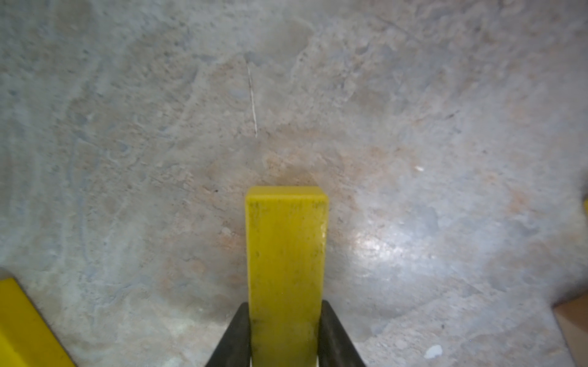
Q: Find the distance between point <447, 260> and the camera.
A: 8.3 centimetres
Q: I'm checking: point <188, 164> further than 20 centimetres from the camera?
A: nope
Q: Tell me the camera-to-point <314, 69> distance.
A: 7.0 centimetres
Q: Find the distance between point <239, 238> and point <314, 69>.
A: 6.7 centimetres
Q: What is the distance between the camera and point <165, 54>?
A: 7.2 centimetres
